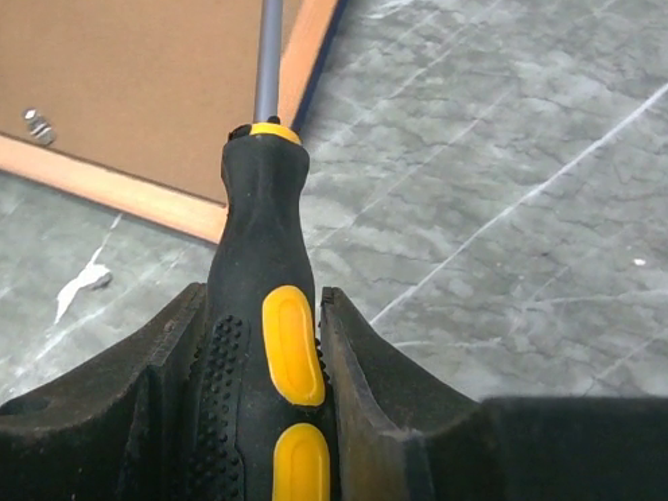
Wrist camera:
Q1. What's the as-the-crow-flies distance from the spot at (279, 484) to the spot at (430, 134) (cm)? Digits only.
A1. 20.2

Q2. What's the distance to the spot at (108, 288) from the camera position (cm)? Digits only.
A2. 26.5

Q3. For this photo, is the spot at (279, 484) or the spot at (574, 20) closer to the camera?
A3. spot at (279, 484)

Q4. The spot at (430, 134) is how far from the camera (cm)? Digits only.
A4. 26.7

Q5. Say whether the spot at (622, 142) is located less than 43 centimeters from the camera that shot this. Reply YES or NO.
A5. YES

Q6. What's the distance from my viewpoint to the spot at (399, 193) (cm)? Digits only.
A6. 26.3

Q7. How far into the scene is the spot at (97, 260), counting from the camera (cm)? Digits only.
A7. 26.7

